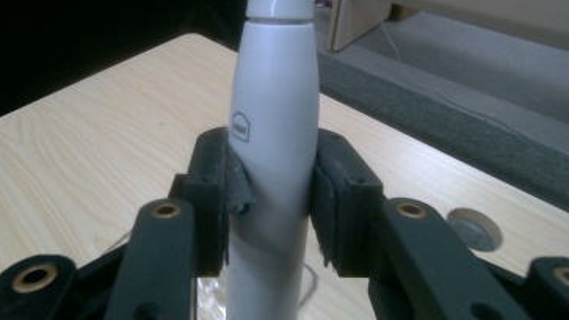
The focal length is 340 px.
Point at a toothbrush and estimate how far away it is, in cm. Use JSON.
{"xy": [273, 148], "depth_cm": 8.5}
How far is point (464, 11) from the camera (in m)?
1.207
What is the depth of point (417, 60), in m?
1.606
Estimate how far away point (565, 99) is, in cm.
137.2
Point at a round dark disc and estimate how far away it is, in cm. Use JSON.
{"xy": [474, 228], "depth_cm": 34.9}
